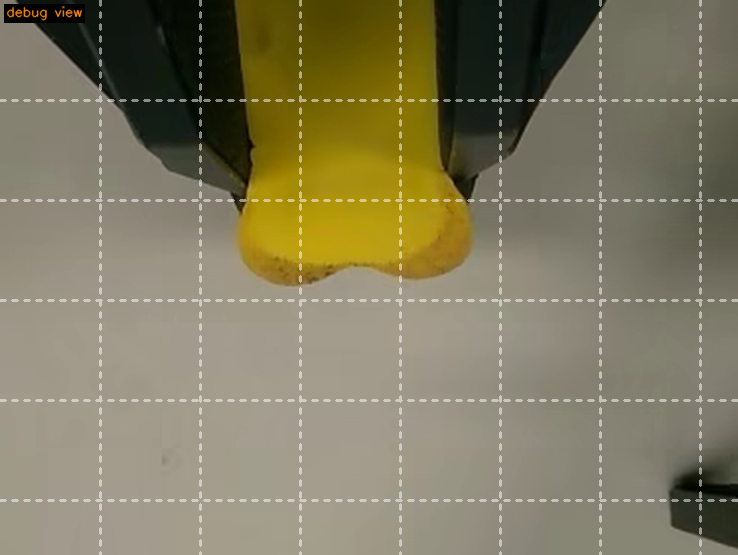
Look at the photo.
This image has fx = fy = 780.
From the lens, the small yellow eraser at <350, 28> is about 3 inches away.
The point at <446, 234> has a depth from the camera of 4 inches.
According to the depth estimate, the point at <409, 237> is 4 inches from the camera.
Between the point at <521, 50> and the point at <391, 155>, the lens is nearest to the point at <521, 50>.
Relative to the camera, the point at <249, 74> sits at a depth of 3 inches.
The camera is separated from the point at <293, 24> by 3 inches.
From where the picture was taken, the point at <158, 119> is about 3 inches away.
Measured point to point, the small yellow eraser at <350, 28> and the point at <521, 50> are 1 inch apart.
